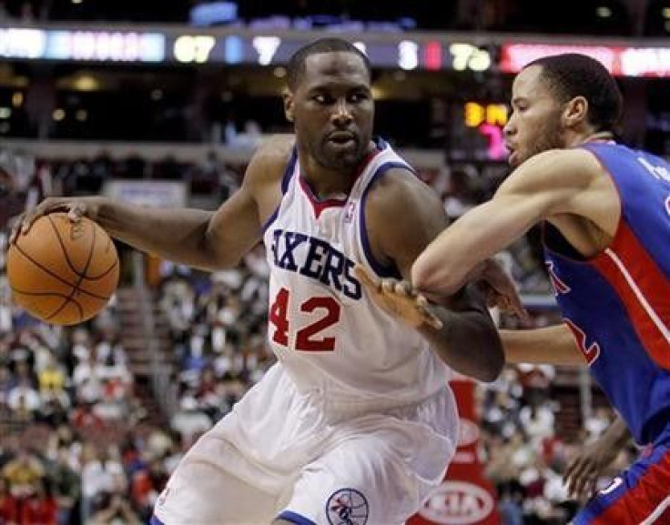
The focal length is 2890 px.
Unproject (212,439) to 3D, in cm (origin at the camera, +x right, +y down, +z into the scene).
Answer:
(-41, 59, 962)

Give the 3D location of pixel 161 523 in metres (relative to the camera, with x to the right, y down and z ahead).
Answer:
(-0.57, 0.86, 9.48)

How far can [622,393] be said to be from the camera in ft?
25.2

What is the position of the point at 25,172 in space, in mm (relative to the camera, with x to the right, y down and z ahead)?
(-4805, -1397, 44844)

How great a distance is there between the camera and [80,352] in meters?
31.7

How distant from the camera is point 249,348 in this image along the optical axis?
108 feet

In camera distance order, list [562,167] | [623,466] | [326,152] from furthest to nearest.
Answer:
[623,466] → [326,152] → [562,167]

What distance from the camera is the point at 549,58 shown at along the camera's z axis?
8148mm

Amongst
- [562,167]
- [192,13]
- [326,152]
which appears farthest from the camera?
[192,13]

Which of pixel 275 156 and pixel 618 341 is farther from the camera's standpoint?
pixel 275 156

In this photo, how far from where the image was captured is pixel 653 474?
23.9ft

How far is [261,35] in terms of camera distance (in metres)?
47.6

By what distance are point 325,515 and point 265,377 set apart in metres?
1.48

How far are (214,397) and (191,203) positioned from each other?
542 inches

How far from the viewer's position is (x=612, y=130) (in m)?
8.00

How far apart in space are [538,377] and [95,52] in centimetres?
1670

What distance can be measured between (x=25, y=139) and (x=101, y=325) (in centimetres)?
1700

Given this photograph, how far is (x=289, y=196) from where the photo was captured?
935cm

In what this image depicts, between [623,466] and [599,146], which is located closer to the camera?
[599,146]

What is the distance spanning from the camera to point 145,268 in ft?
132

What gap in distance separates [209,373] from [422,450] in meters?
22.5

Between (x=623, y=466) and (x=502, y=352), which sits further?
(x=623, y=466)

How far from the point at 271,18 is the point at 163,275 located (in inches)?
481
